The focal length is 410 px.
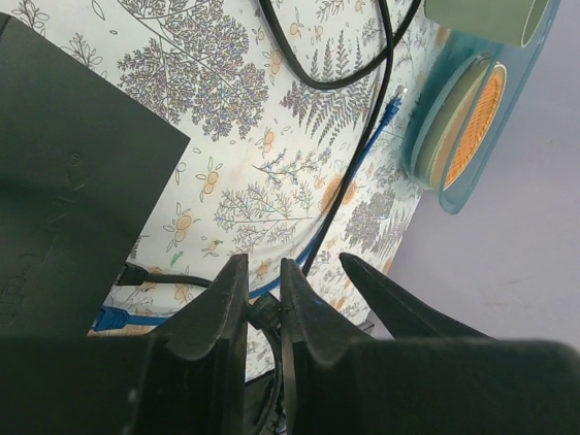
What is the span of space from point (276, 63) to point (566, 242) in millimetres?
639

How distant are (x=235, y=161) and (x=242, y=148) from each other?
0.033 ft

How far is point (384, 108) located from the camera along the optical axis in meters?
0.465

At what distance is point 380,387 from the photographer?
32 mm

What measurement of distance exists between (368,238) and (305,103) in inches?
12.72

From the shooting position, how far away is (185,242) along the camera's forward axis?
0.927ft

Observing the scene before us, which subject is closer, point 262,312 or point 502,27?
point 262,312

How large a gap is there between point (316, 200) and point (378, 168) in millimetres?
145

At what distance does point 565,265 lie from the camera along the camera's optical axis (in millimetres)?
693

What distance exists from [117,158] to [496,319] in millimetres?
749

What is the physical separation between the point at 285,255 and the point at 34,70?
30.3cm

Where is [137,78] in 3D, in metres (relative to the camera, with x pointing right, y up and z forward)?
(-0.078, 0.071, 0.203)

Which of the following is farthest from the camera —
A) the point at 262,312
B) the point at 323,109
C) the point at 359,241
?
the point at 359,241

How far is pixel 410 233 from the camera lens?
818mm

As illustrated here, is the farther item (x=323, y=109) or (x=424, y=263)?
(x=424, y=263)

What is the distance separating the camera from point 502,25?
40.0 centimetres

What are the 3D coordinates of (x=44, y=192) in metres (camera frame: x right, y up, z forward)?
(-0.101, 0.010, 0.160)

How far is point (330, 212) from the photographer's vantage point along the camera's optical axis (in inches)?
18.08

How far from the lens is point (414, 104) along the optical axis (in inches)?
21.28

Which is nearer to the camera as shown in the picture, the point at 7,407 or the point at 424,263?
the point at 7,407

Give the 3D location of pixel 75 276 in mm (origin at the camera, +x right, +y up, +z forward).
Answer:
(-103, -29, 189)

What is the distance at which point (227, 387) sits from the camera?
68 mm

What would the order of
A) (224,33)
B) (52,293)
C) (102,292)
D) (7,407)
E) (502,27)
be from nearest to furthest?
(7,407)
(52,293)
(102,292)
(224,33)
(502,27)
